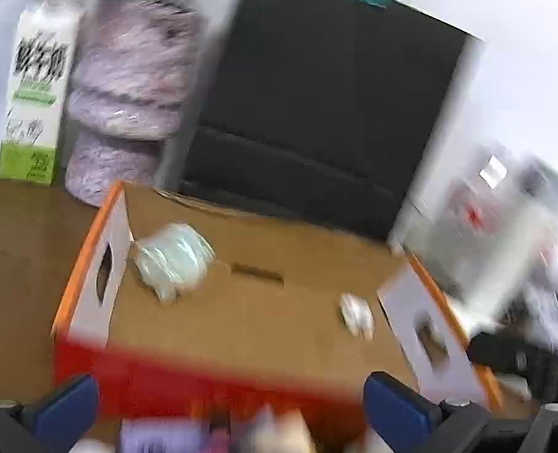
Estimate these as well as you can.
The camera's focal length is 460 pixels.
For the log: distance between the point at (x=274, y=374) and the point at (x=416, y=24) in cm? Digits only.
38.1
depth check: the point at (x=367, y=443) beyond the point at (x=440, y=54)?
No
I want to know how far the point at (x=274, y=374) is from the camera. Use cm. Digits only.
37.0
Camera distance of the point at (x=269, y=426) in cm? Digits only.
24.8
